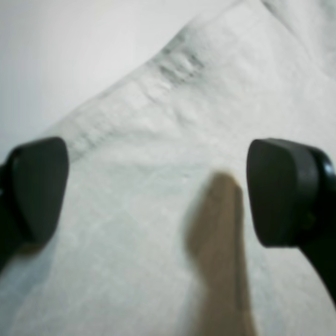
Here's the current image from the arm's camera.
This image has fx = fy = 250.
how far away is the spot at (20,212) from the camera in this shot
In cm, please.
6.7 centimeters
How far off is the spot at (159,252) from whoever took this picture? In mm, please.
117 millimeters
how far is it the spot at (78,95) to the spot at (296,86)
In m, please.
0.129 meters
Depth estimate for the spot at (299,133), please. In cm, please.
15.4 centimeters
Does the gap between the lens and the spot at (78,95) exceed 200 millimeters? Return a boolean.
False
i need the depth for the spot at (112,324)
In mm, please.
110 millimeters
